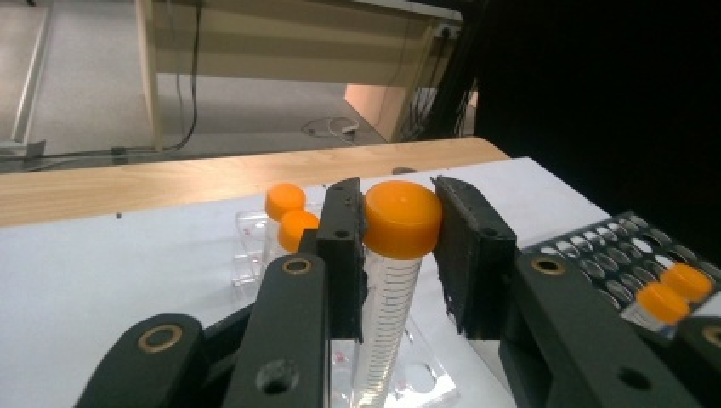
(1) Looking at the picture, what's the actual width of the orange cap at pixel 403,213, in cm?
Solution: That'd be about 1.9 cm.
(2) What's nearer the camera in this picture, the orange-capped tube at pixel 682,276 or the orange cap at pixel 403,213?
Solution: The closer one is the orange cap.
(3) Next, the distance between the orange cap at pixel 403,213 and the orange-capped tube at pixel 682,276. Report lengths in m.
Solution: Around 0.221 m, point to point.
